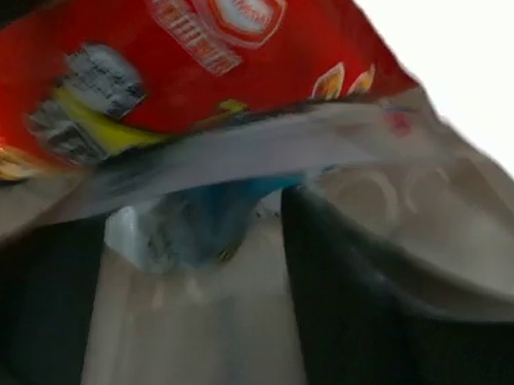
| the red-orange chip bag at column 197, row 26 forward offset from the jaw tips along the gripper's axis | 0.7 cm |
